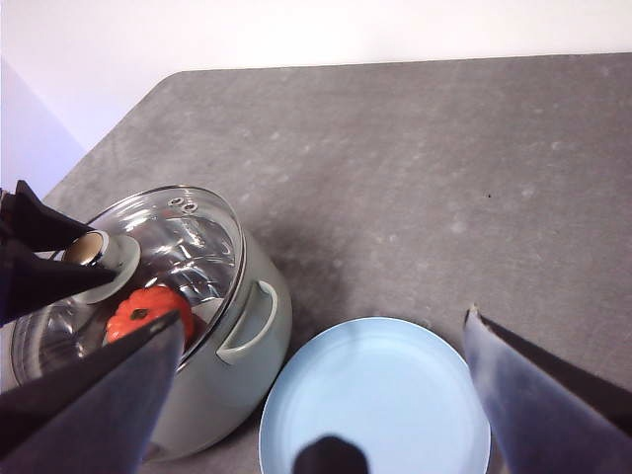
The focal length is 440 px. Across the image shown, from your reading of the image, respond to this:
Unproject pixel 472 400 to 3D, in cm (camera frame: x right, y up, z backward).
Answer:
(12.6, -14.0, -38.0)

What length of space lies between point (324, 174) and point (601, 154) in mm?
343

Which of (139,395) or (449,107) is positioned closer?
(139,395)

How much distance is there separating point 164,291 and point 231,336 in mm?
128

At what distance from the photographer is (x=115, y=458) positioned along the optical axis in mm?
92

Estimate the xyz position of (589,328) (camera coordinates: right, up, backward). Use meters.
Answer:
(0.235, -0.082, -0.396)

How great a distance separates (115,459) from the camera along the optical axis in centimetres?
9.2

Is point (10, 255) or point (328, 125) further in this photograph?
point (328, 125)

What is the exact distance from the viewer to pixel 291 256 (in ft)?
1.845

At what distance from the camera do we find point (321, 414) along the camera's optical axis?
42.2 centimetres

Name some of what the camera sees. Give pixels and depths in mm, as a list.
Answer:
- dark grey tabletop (445,178): 563 mm
- pumpkin (146,310): 436 mm
- plate (395,394): 412 mm
- steamer (247,336): 379 mm
- lid (193,237): 507 mm

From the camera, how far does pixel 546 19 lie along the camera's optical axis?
61.8cm

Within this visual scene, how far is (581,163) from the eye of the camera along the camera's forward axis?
0.511m

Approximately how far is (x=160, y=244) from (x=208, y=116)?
0.421 metres

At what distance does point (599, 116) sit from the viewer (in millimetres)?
546

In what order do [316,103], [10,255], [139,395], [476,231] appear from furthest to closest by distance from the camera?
[316,103], [476,231], [10,255], [139,395]

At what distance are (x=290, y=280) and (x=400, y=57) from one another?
0.458 meters

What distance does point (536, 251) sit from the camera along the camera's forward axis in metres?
0.460
